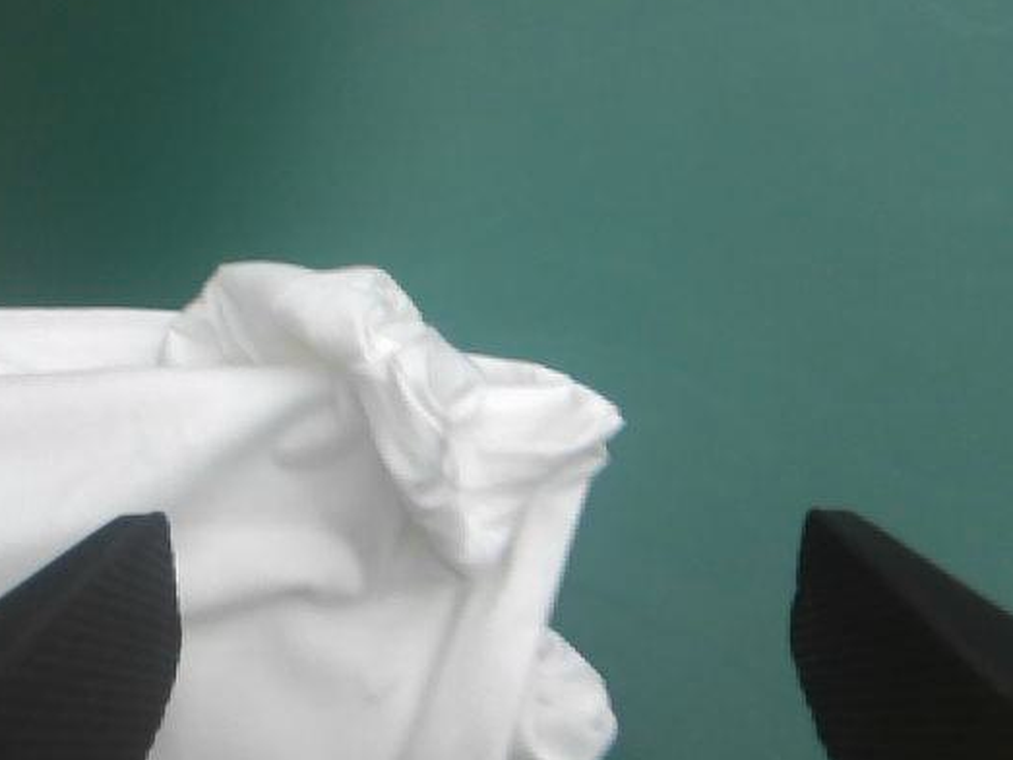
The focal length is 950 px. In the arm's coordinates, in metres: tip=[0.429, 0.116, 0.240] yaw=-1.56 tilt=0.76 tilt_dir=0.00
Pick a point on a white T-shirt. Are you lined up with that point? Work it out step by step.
White T-shirt: at (368, 487)
Spot straight below the gripper: (457, 658)
Error right in the image ~ -0.026 m
Error up in the image ~ 0.041 m
Image right, in the arm's axes = (cos(yaw), sin(yaw)) = (cos(-1.56), sin(-1.56)) = (0.011, -1.000)
Image up, in the arm's axes = (-sin(yaw), cos(yaw)) = (1.000, 0.011)
Move = error right * image right + error up * image up = -0.026 * (0.011, -1.000) + 0.041 * (1.000, 0.011) = (0.041, 0.026) m
Goal = tip + move = (0.429, 0.116) + (0.041, 0.026) = (0.470, 0.142) m
Distance to move = sqrt(0.041**2 + 0.026**2) = 0.049 m
Lined up (within 0.02 m)? 0.049 >= 0.02, so no
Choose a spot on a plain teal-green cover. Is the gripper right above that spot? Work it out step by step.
Plain teal-green cover: at (738, 167)
Spot straight below the gripper: (457, 658)
Error right in the image ~ 0.091 m
Error up in the image ~ 0.159 m
Image right, in the arm's axes = (cos(yaw), sin(yaw)) = (cos(-1.56), sin(-1.56)) = (0.011, -1.000)
Image up, in the arm's axes = (-sin(yaw), cos(yaw)) = (1.000, 0.011)
Move = error right * image right + error up * image up = 0.091 * (0.011, -1.000) + 0.159 * (1.000, 0.011) = (0.160, -0.089) m
Goal = tip + move = (0.429, 0.116) + (0.160, -0.089) = (0.589, 0.027) m
Distance to move = sqrt(0.160**2 + (-0.089)**2) = 0.183 m
Lined up (within 0.02 m)? 0.183 >= 0.02, so no
